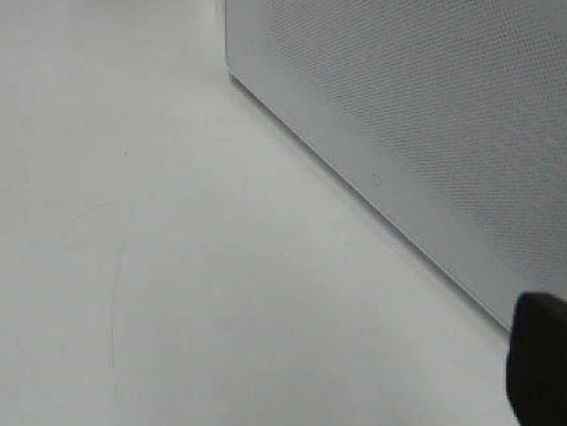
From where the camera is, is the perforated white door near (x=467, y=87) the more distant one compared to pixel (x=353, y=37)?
no

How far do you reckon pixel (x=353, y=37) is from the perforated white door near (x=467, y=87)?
8.5 cm

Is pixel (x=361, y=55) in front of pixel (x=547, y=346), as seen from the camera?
no

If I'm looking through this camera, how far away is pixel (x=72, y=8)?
60.0 cm

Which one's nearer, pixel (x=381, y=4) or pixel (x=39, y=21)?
pixel (x=381, y=4)

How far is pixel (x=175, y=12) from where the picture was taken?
60.2 cm

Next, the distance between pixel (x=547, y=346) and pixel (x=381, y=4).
28.1 cm

